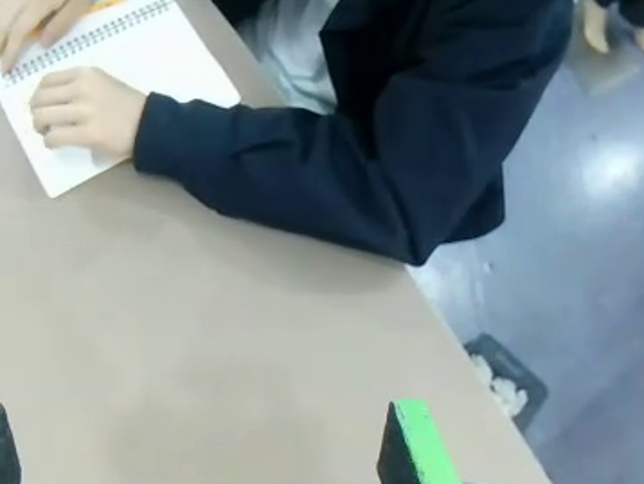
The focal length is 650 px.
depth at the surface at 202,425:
0.540 m
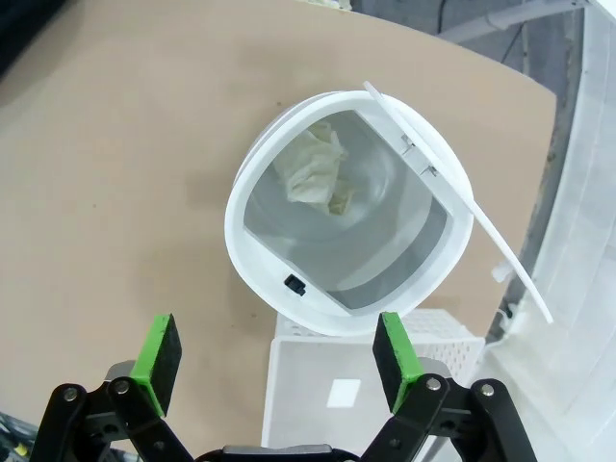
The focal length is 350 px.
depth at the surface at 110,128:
0.269 m
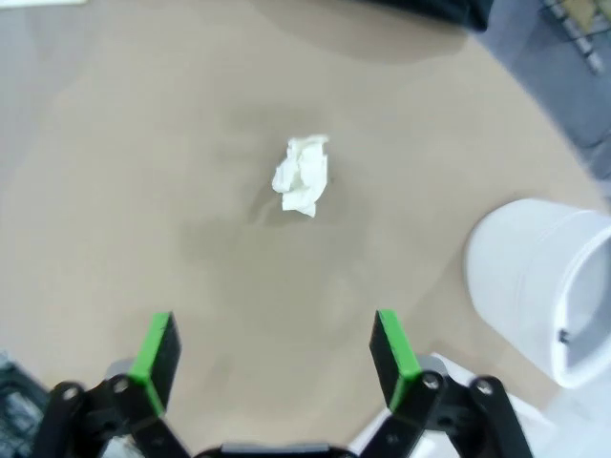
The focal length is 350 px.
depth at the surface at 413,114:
0.286 m
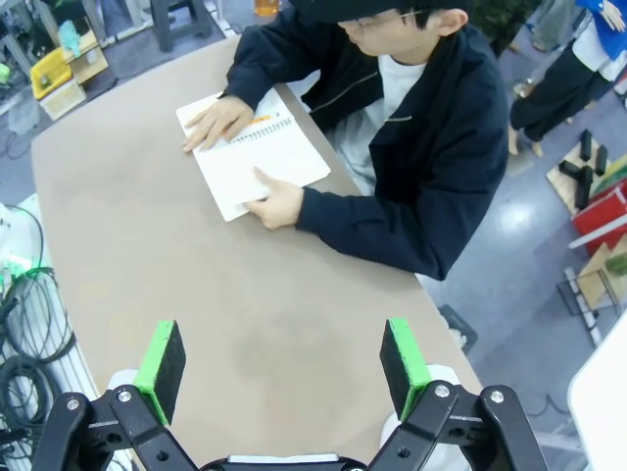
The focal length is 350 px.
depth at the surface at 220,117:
0.639 m
